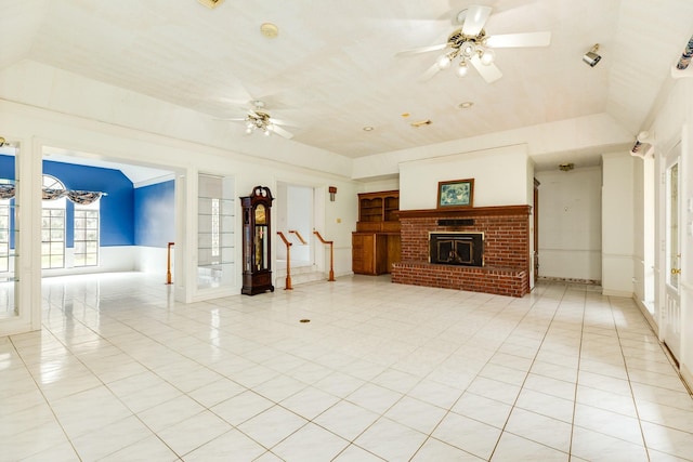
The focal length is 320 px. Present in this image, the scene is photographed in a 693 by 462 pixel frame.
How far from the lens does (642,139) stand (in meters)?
4.14

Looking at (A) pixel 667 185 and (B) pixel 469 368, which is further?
(A) pixel 667 185

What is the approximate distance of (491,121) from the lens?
5926 mm

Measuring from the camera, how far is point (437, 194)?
7387 mm

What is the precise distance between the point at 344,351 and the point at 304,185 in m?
5.30

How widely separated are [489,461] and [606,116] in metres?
6.24

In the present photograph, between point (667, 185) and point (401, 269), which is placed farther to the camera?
point (401, 269)

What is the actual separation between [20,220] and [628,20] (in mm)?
6999

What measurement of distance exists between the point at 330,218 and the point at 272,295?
10.1 ft

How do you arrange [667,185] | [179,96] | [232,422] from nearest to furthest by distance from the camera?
1. [232,422]
2. [667,185]
3. [179,96]

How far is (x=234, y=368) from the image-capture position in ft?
9.71

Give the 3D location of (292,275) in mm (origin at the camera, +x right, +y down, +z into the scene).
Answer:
(-1301, 1077, 7668)

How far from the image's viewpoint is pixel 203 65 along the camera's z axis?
3844 mm

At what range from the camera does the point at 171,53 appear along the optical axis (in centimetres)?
360

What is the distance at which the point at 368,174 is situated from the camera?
8703 mm

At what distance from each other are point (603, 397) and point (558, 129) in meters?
5.19

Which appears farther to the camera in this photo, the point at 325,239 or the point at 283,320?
the point at 325,239

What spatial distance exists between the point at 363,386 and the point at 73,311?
5.25 m

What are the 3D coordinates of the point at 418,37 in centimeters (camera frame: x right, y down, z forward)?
(76, -204, 332)

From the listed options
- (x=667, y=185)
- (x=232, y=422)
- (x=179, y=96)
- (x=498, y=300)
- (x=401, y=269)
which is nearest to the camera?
(x=232, y=422)

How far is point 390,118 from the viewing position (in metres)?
5.74

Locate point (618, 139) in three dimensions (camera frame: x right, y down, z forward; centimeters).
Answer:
(472, -160, 548)

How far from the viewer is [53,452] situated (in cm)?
183
